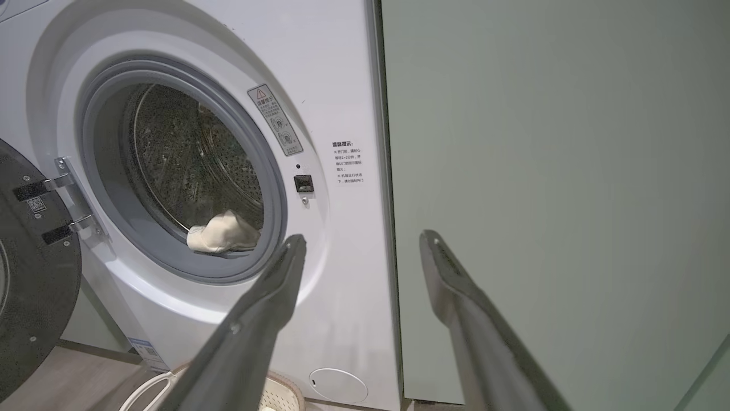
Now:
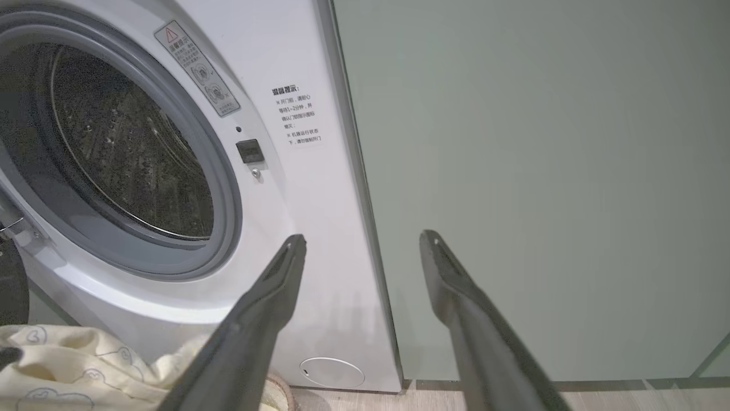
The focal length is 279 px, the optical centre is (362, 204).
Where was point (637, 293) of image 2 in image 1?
[613, 332]
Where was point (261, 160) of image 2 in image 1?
[311, 191]
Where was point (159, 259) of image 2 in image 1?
[200, 263]
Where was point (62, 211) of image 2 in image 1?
[125, 213]
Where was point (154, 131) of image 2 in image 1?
[200, 152]
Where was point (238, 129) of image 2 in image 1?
[298, 166]
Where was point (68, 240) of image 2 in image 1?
[124, 238]
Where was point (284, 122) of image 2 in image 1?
[337, 166]
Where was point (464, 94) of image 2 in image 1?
[475, 160]
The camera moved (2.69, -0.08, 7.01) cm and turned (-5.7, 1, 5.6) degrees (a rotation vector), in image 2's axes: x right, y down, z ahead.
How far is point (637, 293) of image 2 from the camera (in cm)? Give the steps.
Same point in image 1: (613, 332)
Lens distortion: too large to triangulate
Depth ≈ 29.4 cm
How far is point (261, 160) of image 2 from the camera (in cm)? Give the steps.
Same point in image 1: (311, 191)
Lens distortion: small
With the camera's turn undone = (311, 191) rotated by (5.7, -1, -5.6) degrees = (303, 168)
Shift in x = 303 - 261 = 42 px
Pixels from centre = 303 - 362 = -59 px
Depth = (focal length · move right - pixels from centre · move ahead) / shift = (279 · 2.69 - (-59) · 7.01) / 42 = (750.51 - (-413.59)) / 42 = 1164.1 / 42 = 27.7 cm
